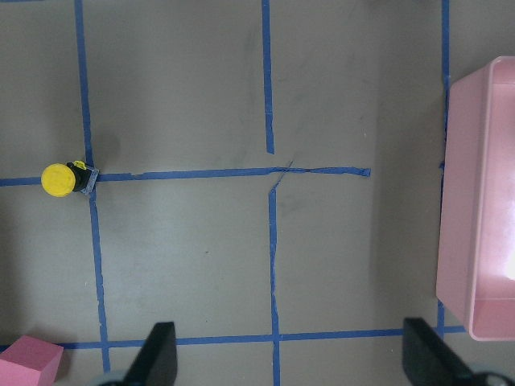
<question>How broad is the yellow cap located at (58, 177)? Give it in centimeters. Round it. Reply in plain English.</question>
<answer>The real-world width of the yellow cap located at (58, 177) is close to 4 centimeters.</answer>
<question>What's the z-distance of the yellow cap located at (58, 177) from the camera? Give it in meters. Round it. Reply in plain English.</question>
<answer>From the lens, the yellow cap located at (58, 177) is about 0.43 meters away.</answer>
